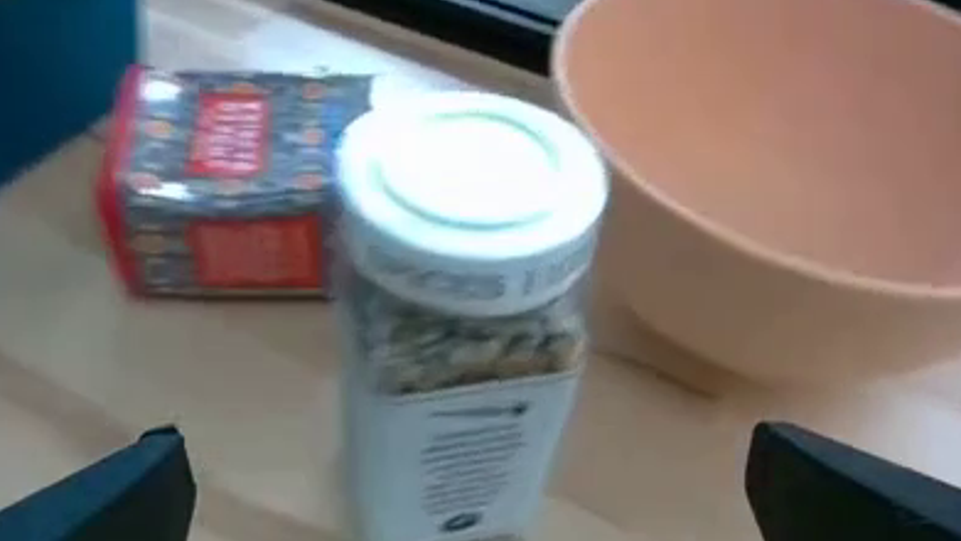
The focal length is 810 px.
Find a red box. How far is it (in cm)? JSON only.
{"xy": [237, 183], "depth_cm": 22.6}
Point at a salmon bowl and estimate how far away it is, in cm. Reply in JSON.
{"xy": [851, 156], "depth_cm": 26.2}
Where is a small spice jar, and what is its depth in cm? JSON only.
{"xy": [470, 328], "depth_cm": 13.2}
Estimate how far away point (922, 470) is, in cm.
22.6
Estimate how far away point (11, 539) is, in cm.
7.4
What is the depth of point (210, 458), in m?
0.22
